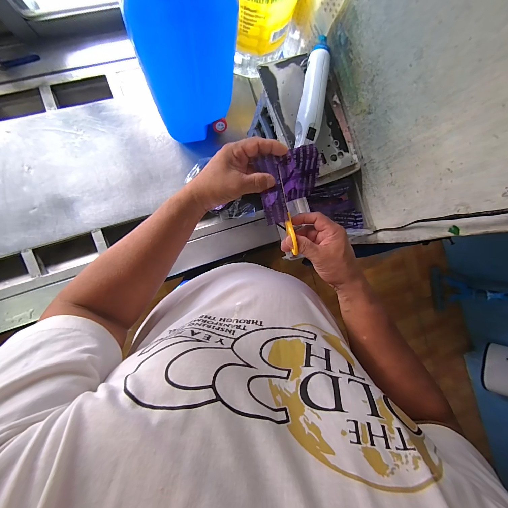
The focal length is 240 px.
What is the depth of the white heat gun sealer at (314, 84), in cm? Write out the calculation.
Edges: (325, 36), (304, 145)
Actual size ≈ 20.7 cm
Size in the image = √((325 − 304)² + (145 − 36)²) = 111 px
Distance = focal length × actual size ÷ size in the image = 240 × 20.7 ÷ 111 = 44.8 cm
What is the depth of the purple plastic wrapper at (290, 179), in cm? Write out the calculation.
Edges: (267, 155), (284, 222)
Actual size ≈ 10.7 cm
Size in the image = √((284 − 267)² + (222 − 155)²) = 69 px
Distance = focal length × actual size ÷ size in the image = 240 × 10.7 ÷ 69 = 37.2 cm
